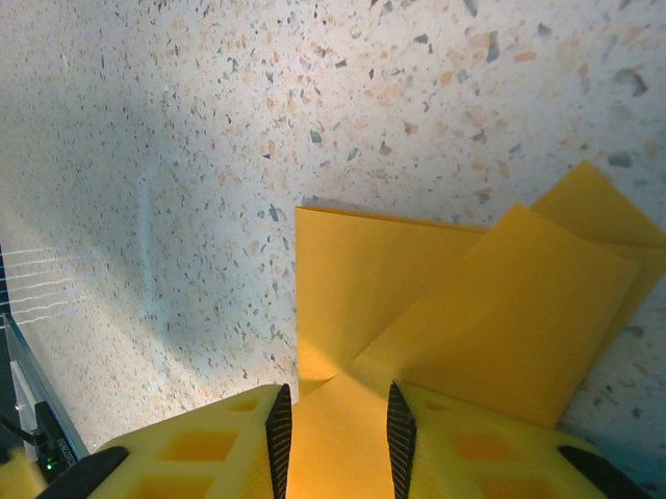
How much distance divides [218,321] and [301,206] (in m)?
0.065

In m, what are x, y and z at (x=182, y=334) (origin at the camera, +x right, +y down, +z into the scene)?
(-0.064, 0.034, 0.172)

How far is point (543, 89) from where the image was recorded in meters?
0.064

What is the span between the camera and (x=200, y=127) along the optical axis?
5.35 inches

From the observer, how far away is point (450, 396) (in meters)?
0.082

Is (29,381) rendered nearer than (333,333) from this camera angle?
No

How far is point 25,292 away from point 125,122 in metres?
0.364

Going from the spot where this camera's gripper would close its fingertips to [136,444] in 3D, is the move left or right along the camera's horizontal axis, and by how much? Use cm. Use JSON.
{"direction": "left", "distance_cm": 3.3}

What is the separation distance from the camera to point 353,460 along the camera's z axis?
0.348 feet

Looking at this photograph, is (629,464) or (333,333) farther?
(333,333)

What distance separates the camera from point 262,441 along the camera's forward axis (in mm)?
66

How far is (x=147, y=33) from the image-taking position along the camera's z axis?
0.497ft

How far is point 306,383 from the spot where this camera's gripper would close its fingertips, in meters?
0.024

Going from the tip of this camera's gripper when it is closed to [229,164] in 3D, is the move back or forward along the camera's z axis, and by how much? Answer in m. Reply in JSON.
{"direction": "forward", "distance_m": 0.035}

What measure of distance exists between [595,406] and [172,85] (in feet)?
0.505

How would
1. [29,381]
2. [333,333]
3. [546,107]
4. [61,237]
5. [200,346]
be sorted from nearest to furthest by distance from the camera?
[546,107] < [333,333] < [200,346] < [61,237] < [29,381]

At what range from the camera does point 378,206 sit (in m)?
0.090

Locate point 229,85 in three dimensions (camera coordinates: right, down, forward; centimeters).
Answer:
(-3.1, -5.0, 12.1)

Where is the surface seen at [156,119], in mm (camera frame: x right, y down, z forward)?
(-69, -52, 157)

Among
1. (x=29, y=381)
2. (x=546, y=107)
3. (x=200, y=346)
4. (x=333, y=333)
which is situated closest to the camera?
(x=546, y=107)

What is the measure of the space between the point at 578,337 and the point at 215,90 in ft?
0.384

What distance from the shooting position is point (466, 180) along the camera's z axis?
7.5 centimetres

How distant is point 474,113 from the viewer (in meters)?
0.072

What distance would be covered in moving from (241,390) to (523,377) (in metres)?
0.102

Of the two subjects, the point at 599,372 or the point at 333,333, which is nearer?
the point at 599,372

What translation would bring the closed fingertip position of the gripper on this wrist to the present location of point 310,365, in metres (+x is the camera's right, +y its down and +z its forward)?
(-0.008, -0.004, 0.020)
